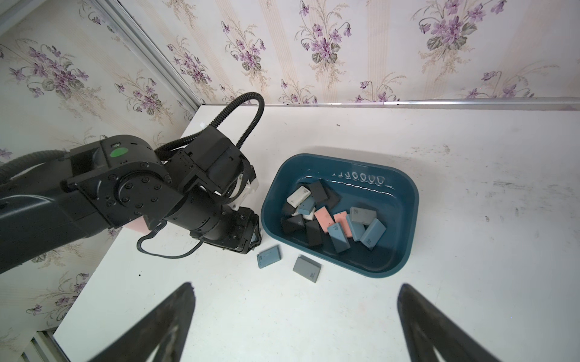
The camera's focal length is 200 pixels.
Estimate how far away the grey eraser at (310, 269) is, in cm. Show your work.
Real span ≈ 4.4 cm
Opposite edges: (296, 261), (318, 274)
Span in the image = √((318 - 296)² + (274 - 261)²) = 26 px
Distance = focal length · real span / span in the image = 200 · 4.4 / 26 = 33.8 cm
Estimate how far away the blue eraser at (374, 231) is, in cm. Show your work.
Real span ≈ 4.5 cm
Opposite edges: (365, 245), (381, 222)
Span in the image = √((381 - 365)² + (245 - 222)²) = 28 px
Distance = focal length · real span / span in the image = 200 · 4.5 / 28 = 32.1 cm
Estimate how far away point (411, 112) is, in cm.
44.6
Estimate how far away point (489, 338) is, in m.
0.255
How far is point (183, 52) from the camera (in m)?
0.609
